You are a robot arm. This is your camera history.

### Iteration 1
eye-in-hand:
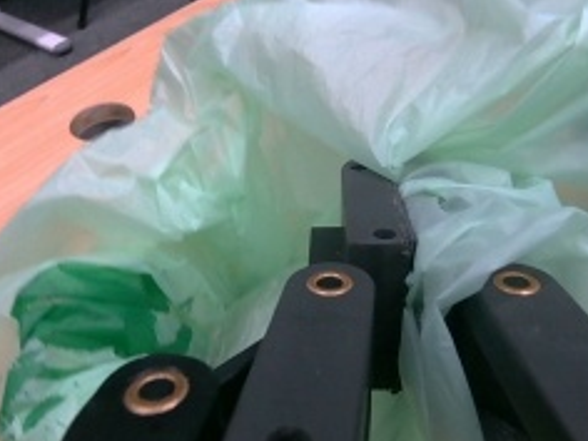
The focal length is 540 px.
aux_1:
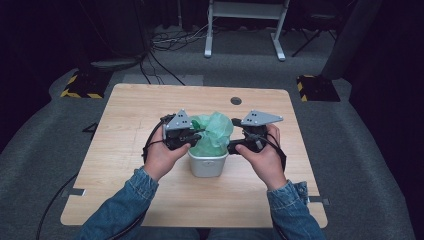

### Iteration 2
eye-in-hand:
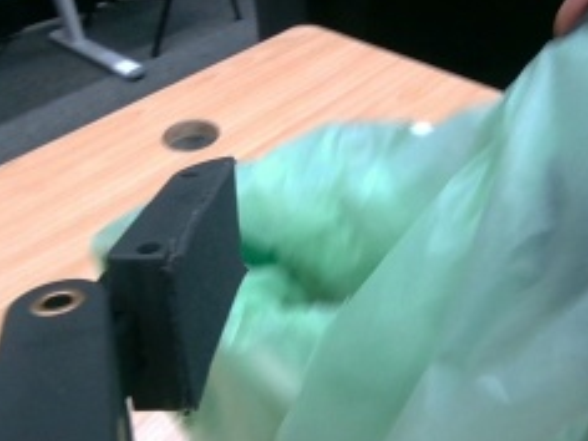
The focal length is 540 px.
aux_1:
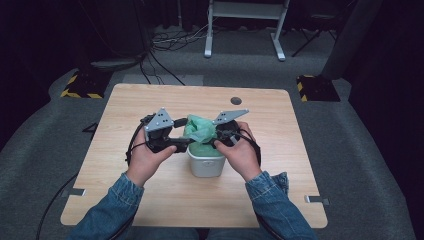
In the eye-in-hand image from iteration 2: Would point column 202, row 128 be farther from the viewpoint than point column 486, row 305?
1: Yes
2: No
1
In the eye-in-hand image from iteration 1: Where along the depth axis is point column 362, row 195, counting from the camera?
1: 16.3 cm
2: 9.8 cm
2
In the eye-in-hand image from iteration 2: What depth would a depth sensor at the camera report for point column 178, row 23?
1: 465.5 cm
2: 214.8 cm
2
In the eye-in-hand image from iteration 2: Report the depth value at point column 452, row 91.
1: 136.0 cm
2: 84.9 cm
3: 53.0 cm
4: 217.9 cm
3
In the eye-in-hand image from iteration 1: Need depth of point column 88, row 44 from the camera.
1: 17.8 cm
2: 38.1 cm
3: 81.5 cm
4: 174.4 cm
4
